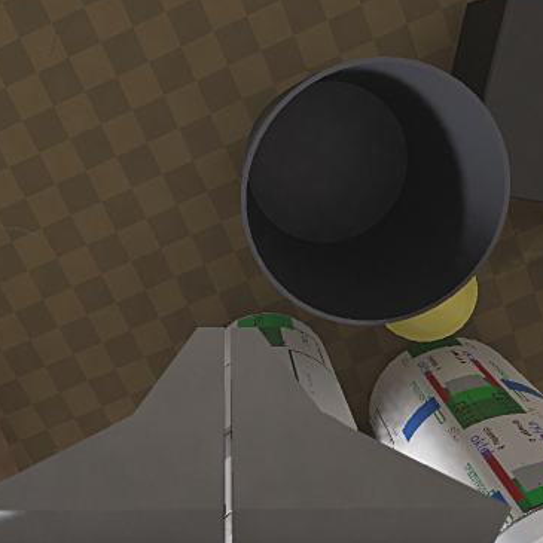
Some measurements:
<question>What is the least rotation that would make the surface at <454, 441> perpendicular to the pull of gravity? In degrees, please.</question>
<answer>90°</answer>
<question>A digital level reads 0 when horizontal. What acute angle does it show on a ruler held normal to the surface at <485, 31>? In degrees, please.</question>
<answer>0°</answer>
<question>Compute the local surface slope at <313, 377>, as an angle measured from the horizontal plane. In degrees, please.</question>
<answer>90°</answer>
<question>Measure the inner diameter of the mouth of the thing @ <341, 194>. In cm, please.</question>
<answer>7.0 cm</answer>
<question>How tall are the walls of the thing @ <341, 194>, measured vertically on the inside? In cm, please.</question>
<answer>8.1 cm</answer>
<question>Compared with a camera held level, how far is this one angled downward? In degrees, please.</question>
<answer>74°</answer>
